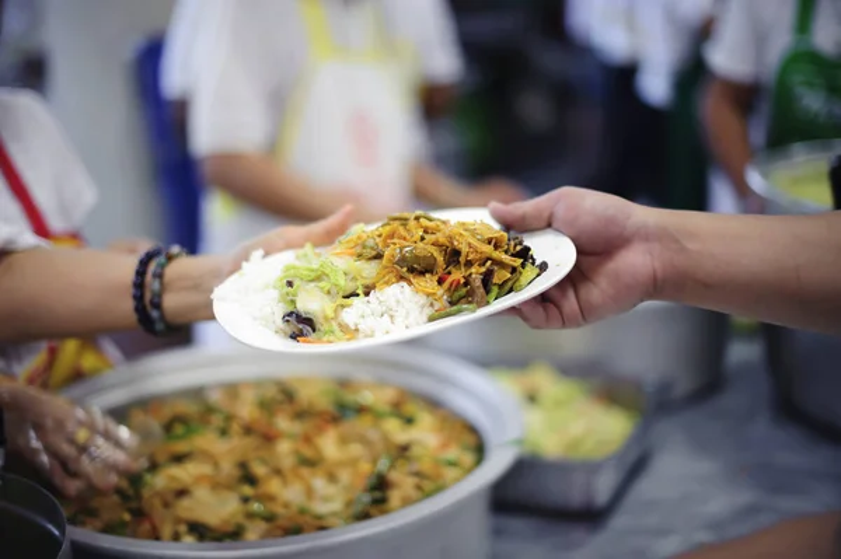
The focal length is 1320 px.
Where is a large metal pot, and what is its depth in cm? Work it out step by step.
Pixel: (610, 343)
Edge pixels: (419, 341), (725, 349)
Size in pixels = √((725 − 419)² + (349 − 341)²) = 306 px
Real size ≈ 32.2 cm
Distance = focal length × real size ÷ size in pixels = 1320 × 32.2 ÷ 306 = 138.9 cm
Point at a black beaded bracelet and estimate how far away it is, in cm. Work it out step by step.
Pixel: (142, 289)
Edge pixels: (143, 331), (146, 251)
Size in pixels = √((146 − 143)² + (331 − 251)²) = 80 px
Real size ≈ 6.4 cm
Distance = focal length × real size ÷ size in pixels = 1320 × 6.4 ÷ 80 = 105.6 cm
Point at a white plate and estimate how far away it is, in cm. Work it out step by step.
Pixel: (272, 341)
Edge pixels: (222, 327), (575, 257)
Size in pixels = √((575 − 222)² + (327 − 257)²) = 360 px
Real size ≈ 26.2 cm
Distance = focal length × real size ÷ size in pixels = 1320 × 26.2 ÷ 360 = 96.1 cm
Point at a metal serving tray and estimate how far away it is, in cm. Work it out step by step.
Pixel: (583, 474)
Edge pixels: (533, 509), (652, 385)
Size in pixels = √((652 − 533)² + (509 − 385)²) = 172 px
Real size ≈ 15.1 cm
Distance = focal length × real size ÷ size in pixels = 1320 × 15.1 ÷ 172 = 115.9 cm
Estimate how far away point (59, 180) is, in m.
1.156
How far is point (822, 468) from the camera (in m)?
1.247
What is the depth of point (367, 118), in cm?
163.6
